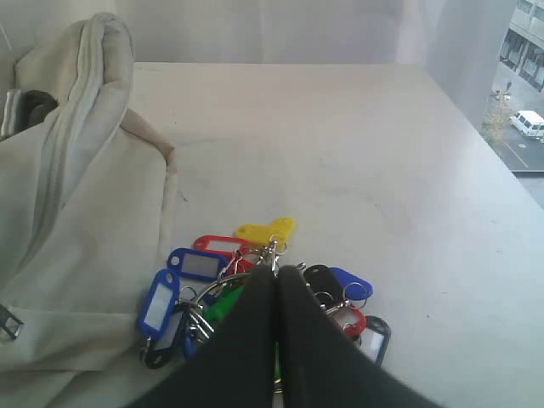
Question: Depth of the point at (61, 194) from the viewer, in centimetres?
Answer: It's 18.7 centimetres away.

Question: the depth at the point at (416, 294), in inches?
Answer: Estimated at 12.6 inches.

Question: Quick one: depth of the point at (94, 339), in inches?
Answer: That's 10.2 inches.

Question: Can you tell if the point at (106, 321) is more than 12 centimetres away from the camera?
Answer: yes

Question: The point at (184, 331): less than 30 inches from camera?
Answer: yes

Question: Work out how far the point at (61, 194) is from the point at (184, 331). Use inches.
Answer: Roughly 5.2 inches in a straight line.

